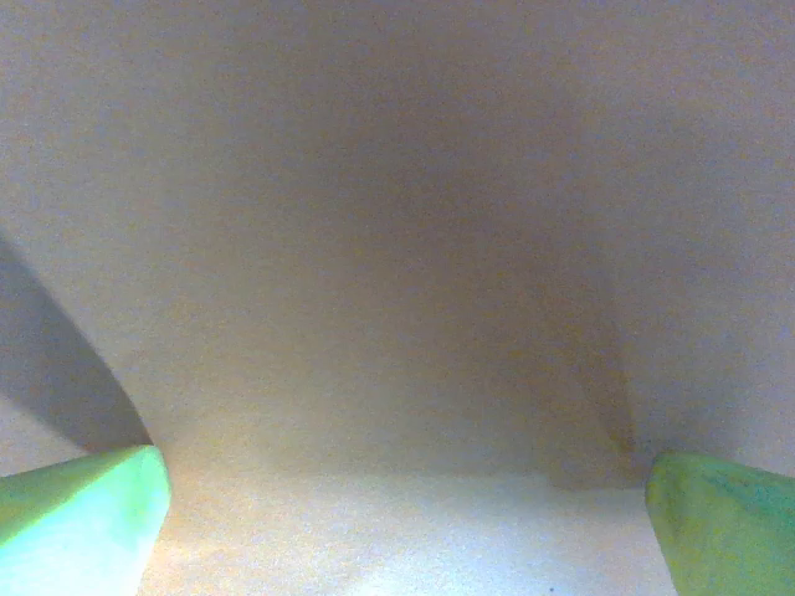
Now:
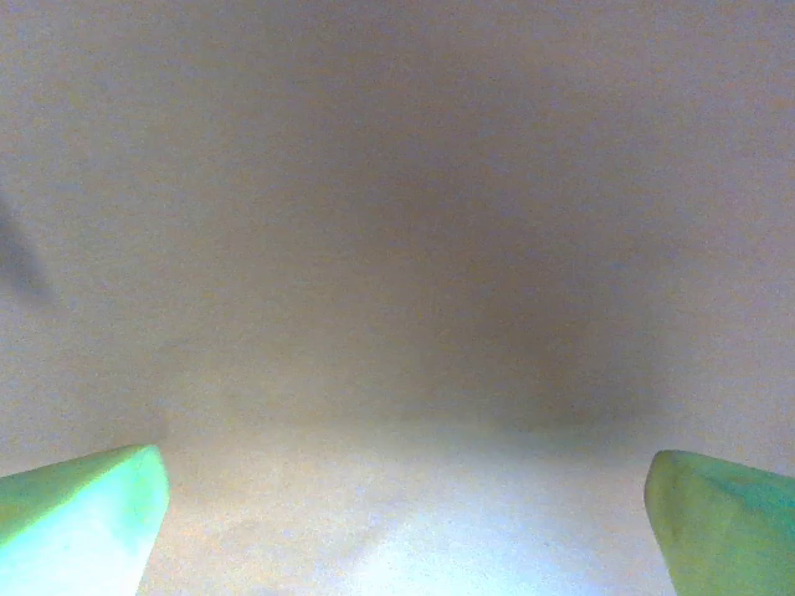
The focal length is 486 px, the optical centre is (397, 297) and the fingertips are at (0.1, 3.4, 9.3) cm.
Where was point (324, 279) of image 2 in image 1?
[315, 290]
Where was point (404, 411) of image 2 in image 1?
[397, 442]
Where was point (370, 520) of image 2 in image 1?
[355, 556]
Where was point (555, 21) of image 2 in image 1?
out of view
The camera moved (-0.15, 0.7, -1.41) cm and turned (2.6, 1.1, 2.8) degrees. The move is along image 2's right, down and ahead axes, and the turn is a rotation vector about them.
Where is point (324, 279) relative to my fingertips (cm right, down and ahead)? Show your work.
Match in image 1: (315, 290)
Lens distortion: small
Corrected for the turn = (315, 290) rotated by (-2.6, -1.1, -2.8) degrees = (306, 316)
Parallax in y = 316 - 279 = 37 px
Pixels from centre = 316 - 297 = 19 px
Depth = (focal length * move down - pixels from centre * move ahead) / parallax = (486 * 0.7 - 19 * (-1.41)) / 37 = (340.2 - (-26.79)) / 37 = 366.99 / 37 = 9.9 cm
Right of the camera = (x - centre x) * depth / focal length = (324 - 397) * 9.9 / 486 = -1.5 cm
Down from the camera = (y - centre y) * depth / focal length = (279 - 297) * 9.9 / 486 = -0.4 cm
Offset = (right, down, depth) - fingertips = (-1.5, -0.4, 9.9) - (0.1, 3.4, 9.3) = (-1.6, -3.8, 0.6) cm
Would the fingertips close on that exact spot? no
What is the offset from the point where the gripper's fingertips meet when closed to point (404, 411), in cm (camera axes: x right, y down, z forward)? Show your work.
Match in image 1: (397, 442)
Lens distortion: small
Corrected for the turn = (397, 442) rotated by (-2.6, -1.1, -2.8) degrees = (395, 466)
Parallax in y = 466 - 411 = 55 px
Pixels from centre = 466 - 297 = 169 px
Depth = (focal length * move down - pixels from centre * move ahead) / parallax = (486 * 0.7 - 169 * (-1.41)) / 55 = (340.2 - (-238.29)) / 55 = 578.49 / 55 = 10.5 cm
Right of the camera = (x - centre x) * depth / focal length = (404 - 397) * 10.5 / 486 = 0.2 cm
Down from the camera = (y - centre y) * depth / focal length = (411 - 297) * 10.5 / 486 = 2.5 cm
Offset = (right, down, depth) - fingertips = (0.2, 2.5, 10.5) - (0.1, 3.4, 9.3) = (0.1, -0.9, 1.2) cm
Would the fingertips close on that exact spot? maybe
